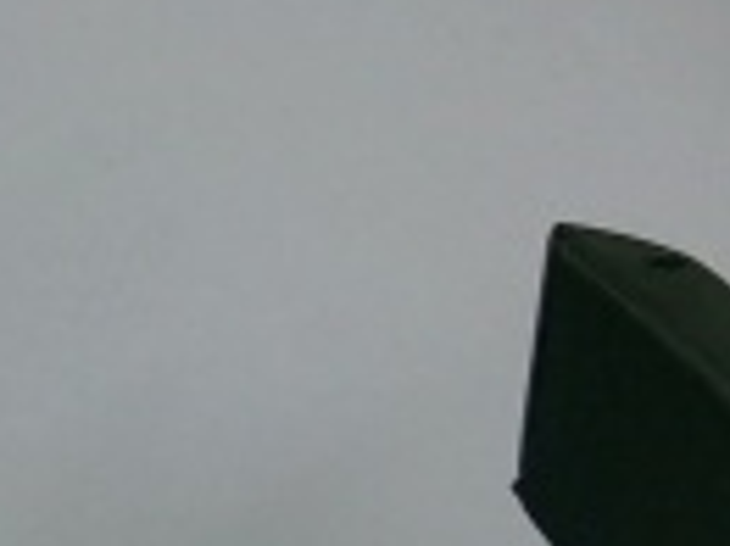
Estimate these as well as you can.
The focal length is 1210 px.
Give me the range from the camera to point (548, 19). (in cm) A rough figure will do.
31 centimetres
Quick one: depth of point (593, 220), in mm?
264 millimetres
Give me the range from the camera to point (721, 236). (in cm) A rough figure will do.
27 centimetres
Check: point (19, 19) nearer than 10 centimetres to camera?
No
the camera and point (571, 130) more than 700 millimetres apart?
No
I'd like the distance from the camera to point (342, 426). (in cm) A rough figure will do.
21 centimetres
